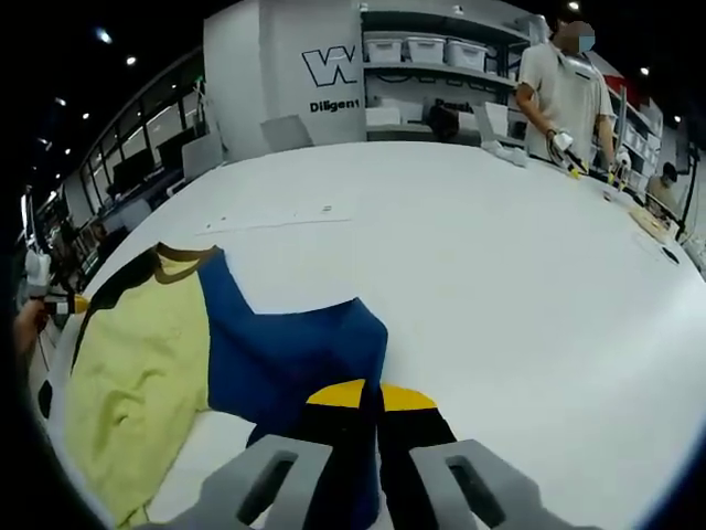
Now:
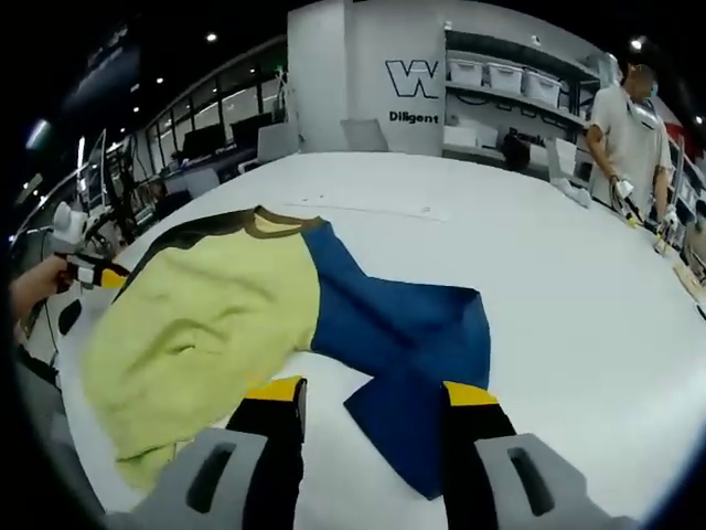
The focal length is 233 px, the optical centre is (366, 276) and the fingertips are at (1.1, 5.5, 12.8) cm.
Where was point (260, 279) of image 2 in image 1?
[164, 335]
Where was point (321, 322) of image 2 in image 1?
[213, 378]
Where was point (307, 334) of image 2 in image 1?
[203, 392]
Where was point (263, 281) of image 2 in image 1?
[165, 336]
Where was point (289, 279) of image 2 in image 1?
[186, 331]
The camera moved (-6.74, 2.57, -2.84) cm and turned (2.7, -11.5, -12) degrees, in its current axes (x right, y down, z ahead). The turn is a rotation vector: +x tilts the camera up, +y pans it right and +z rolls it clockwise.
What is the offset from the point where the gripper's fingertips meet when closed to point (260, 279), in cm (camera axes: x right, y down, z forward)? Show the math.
Same point in image 1: (164, 335)
Lens distortion: too large to triangulate
Depth: about 23.4 cm
Right of the camera: about -11.4 cm
Down from the camera: about 0.3 cm
From the fingertips = (right, down, depth) - fingertips = (-11.4, 0.3, 23.4) - (1.1, 5.5, 12.8) = (-12.5, -5.2, 10.6) cm
Would the fingertips close on that exact spot? no
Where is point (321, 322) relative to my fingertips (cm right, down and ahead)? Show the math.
Same point in image 1: (213, 378)
Lens distortion: too large to triangulate
Depth: about 18.8 cm
Right of the camera = (x - centre x) * depth / focal length = (321 - 366) * 18.8 / 233 = -3.6 cm
Down from the camera = (y - centre y) * depth / focal length = (322 - 276) * 18.8 / 233 = 3.7 cm
From the fingertips = (right, down, depth) - fingertips = (-3.6, 3.7, 18.8) - (1.1, 5.5, 12.8) = (-4.7, -1.8, 6.0) cm
Would the fingertips close on that exact spot? no
